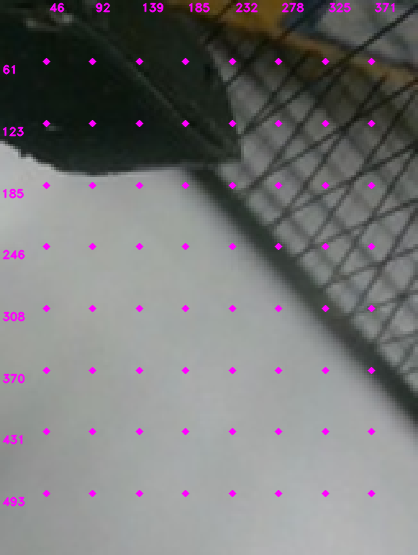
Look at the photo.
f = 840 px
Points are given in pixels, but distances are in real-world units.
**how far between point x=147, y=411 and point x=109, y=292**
1.3 inches

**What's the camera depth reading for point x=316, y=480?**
9.9 inches

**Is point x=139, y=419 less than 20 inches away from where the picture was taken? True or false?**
true

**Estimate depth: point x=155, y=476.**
8.8 inches

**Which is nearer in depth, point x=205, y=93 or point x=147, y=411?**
point x=205, y=93

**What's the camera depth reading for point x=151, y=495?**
8.7 inches

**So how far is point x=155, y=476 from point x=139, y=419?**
0.6 inches

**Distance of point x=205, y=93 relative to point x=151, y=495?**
6.1 inches

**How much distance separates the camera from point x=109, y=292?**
9.1 inches

